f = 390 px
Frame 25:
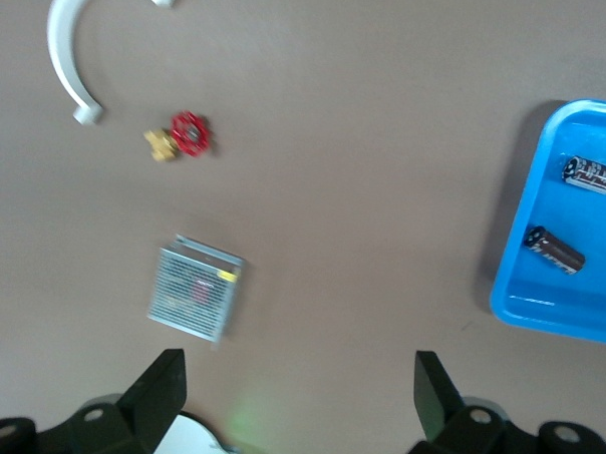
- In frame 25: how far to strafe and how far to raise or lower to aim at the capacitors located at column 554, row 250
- right by 10.5 inches, up by 0.4 inches
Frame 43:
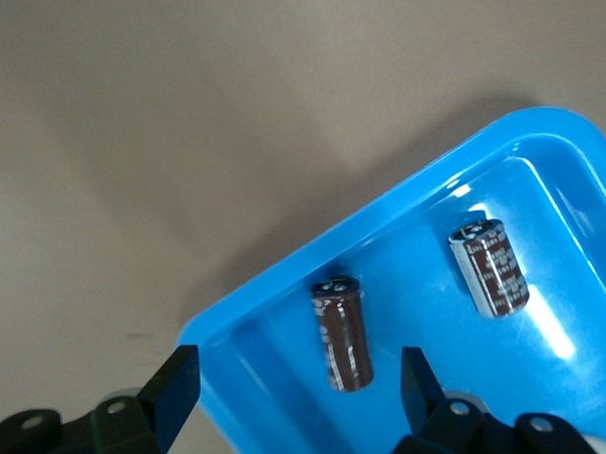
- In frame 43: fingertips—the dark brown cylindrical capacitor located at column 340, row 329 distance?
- 2.2 inches
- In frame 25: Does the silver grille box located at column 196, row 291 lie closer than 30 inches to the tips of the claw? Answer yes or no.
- yes
